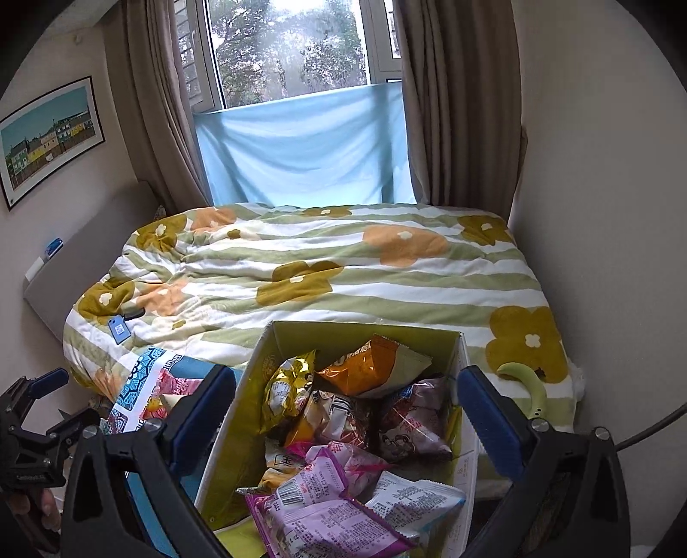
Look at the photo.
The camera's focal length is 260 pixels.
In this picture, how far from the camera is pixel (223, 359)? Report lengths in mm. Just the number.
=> 637
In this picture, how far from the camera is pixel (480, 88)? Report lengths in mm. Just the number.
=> 758
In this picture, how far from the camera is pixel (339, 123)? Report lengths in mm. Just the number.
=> 1118
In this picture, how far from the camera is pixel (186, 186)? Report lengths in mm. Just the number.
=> 1213
